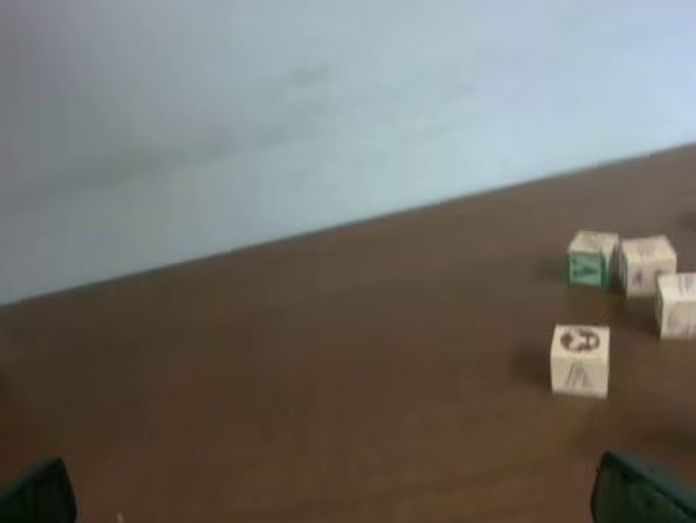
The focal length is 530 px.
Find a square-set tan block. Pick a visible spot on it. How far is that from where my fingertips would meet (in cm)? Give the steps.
Where the fingertips would meet: at (331, 484), depth ≈ 9.5 cm
Square-set tan block: at (582, 341), depth ≈ 31.3 cm
Ahead = object depth − fingertip depth = 31.3 − 9.5 = 21.8 cm
Right of the fingertips ≈ 14.6 cm
Down from the fingertips ≈ -0.7 cm
Straight-line distance = √(ahead² + right² + down²) = √(21.8² + 14.6² + (-0.7)²) = 26.2 cm
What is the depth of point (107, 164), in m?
0.61
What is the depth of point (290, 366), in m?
0.42
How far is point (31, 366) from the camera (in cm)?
53.6
